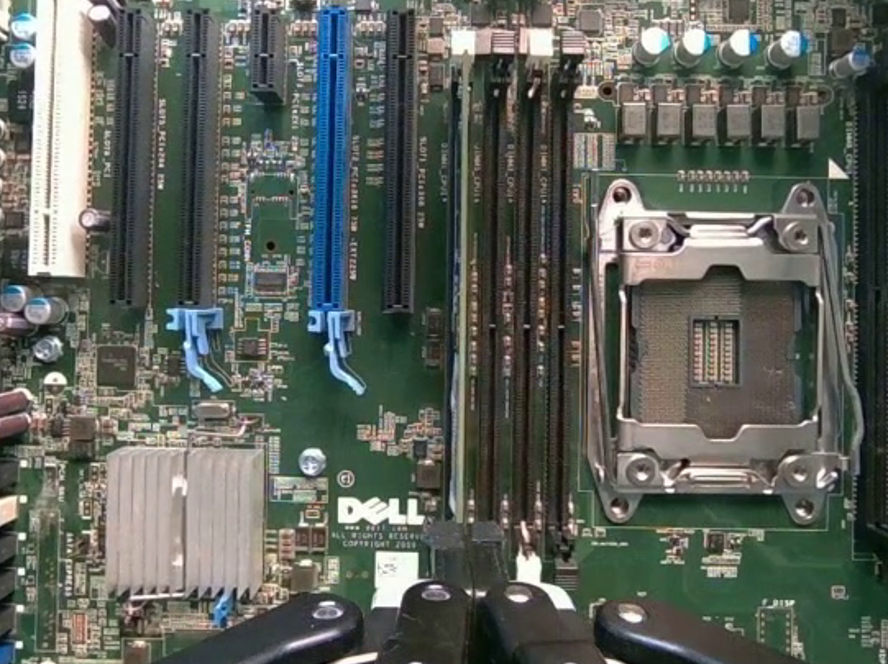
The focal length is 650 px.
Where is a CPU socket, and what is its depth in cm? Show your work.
Position in the image: (714, 382)
Edge pixels: (714, 213), (714, 494)
Size in the image = 494 - 213 = 281 px
Actual size ~ 8.4 cm
Distance = focal length * actual size / size in the image = 650 * 8.4 / 281 = 19.4 cm
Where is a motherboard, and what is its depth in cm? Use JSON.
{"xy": [404, 215], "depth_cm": 19.3}
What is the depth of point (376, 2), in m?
0.202
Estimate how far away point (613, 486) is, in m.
0.193
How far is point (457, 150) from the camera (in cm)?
18.1
